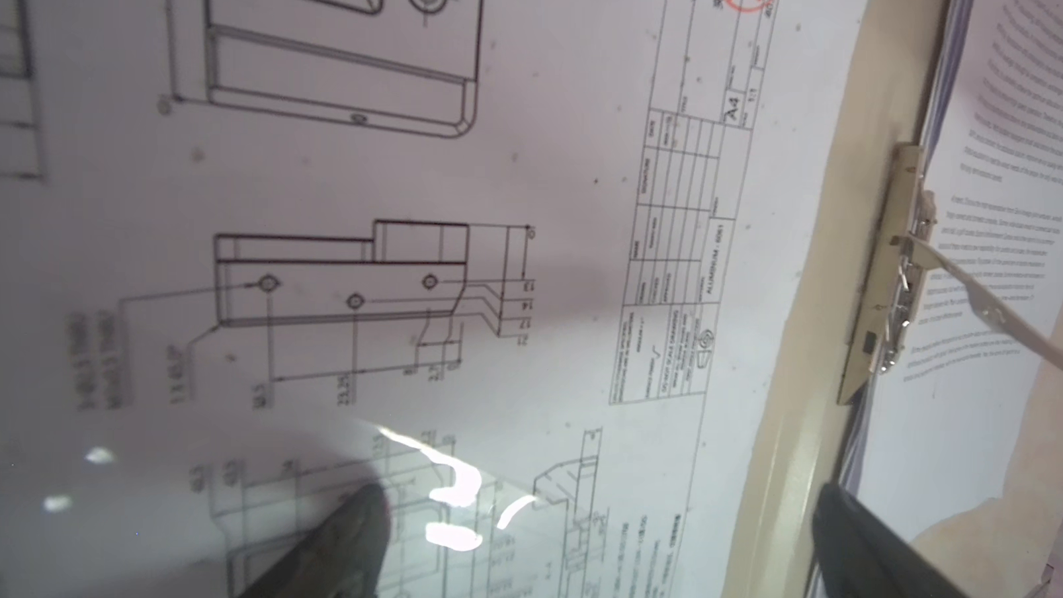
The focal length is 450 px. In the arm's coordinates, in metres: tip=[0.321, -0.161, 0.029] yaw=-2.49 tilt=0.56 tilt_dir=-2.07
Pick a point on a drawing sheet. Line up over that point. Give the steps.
Drawing sheet: at (407, 125)
Where the gripper would land: (549, 449)
Gap right in the image ≈ -0.027 m
Gap up in the image ≈ 0.073 m
Image right, in the arm's axes = (cos(yaw), sin(yaw)) = (cos(-2.49), sin(-2.49)) = (-0.795, -0.606)
Image up, in the arm's axes = (-sin(yaw), cos(yaw)) = (0.606, -0.795)
Move = gap right × image right + gap up × image up = -0.027 × (-0.795, -0.606) + 0.073 × (0.606, -0.795) = (0.066, -0.042) m
Target = tip + move = (0.321, -0.161) + (0.066, -0.042) = (0.387, -0.203) m
Length of the move = √(0.066² + (-0.042)²) = 0.078 m
Lined up already (within 0.02 m)? 0.078 ≥ 0.02, so no
